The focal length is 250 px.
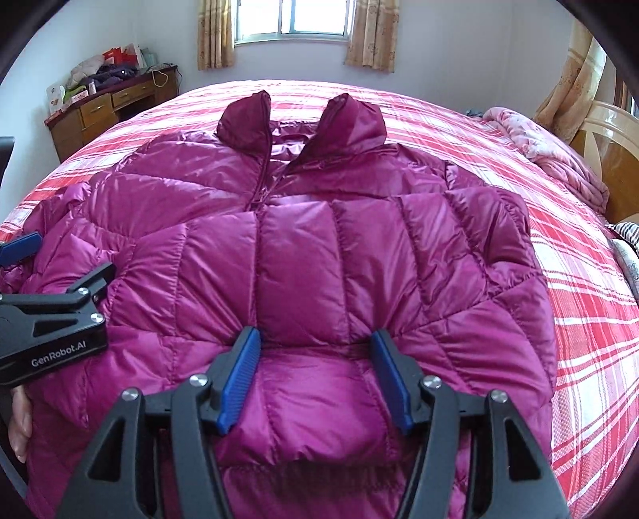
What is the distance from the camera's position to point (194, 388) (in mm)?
67

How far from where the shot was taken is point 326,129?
0.180 m

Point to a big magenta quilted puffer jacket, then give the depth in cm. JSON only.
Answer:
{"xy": [312, 255], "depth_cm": 12.4}

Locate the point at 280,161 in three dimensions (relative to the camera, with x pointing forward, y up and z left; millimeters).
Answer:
(207, 95, 29)

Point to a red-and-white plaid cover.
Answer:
(590, 319)

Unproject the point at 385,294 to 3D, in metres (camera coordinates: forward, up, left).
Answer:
(0.115, -0.014, -0.035)

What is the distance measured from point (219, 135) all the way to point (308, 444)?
27.4 cm

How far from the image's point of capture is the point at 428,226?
0.439 feet

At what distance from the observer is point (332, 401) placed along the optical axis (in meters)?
0.087

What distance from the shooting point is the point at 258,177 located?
193 millimetres

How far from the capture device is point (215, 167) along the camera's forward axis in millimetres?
189

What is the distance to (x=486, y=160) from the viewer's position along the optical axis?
34.0 centimetres

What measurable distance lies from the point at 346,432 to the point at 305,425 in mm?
16

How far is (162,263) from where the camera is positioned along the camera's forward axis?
0.114m

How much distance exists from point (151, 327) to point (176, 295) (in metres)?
0.021

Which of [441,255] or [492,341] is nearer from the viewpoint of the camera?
[492,341]

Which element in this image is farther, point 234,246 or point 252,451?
point 234,246

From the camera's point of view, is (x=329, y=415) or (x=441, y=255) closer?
(x=329, y=415)
